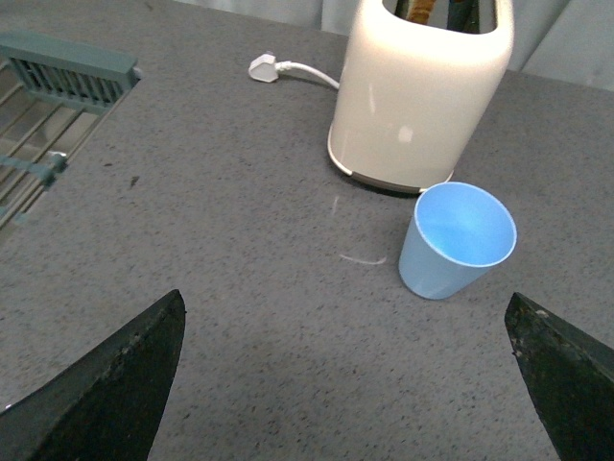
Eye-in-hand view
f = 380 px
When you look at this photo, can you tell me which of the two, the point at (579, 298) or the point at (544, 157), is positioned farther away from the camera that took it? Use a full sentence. Of the point at (579, 298) and the point at (544, 157), the more distant from the viewpoint is the point at (544, 157).
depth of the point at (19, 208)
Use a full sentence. The depth of the point at (19, 208) is 369 mm.
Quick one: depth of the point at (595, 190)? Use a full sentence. The distance from the camera to the point at (595, 190) is 428 mm.
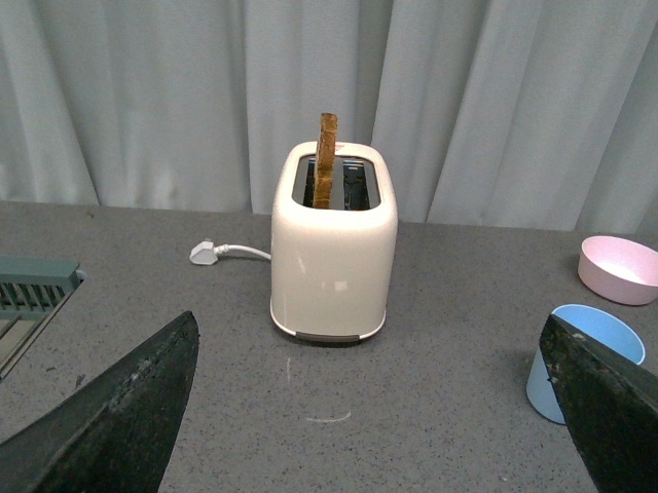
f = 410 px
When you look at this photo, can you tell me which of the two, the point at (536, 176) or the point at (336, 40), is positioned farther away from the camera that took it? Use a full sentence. Of the point at (536, 176) and the point at (336, 40), the more distant from the viewpoint is the point at (536, 176).
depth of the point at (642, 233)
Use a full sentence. The depth of the point at (642, 233) is 725 mm.
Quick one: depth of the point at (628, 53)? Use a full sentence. The distance from the camera to the point at (628, 53) is 554 mm.
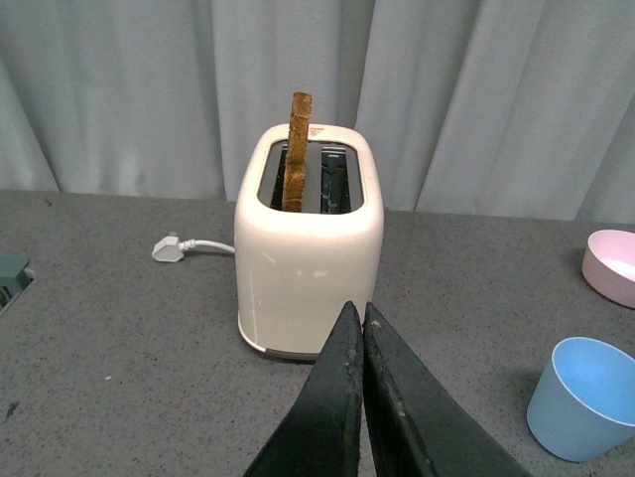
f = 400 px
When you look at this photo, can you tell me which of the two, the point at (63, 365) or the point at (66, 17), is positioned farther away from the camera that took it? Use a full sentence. Of the point at (63, 365) and the point at (66, 17), the more distant from the viewpoint is the point at (66, 17).
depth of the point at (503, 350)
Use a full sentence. The depth of the point at (503, 350) is 419 mm.
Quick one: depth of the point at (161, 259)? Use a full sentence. The distance from the camera to the point at (161, 259) is 497 mm.
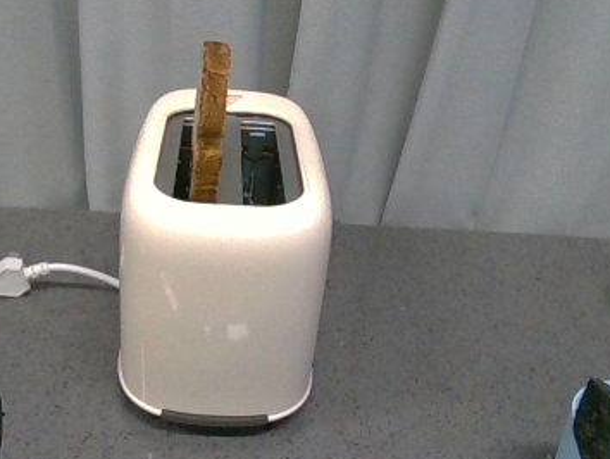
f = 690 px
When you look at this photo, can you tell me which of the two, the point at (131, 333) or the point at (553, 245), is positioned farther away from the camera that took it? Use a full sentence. Of the point at (131, 333) and the point at (553, 245), the more distant from the viewpoint is the point at (553, 245).
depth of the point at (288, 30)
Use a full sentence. The depth of the point at (288, 30) is 629 mm.
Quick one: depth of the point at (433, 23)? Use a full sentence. The distance from the camera to the point at (433, 23) is 631 mm.
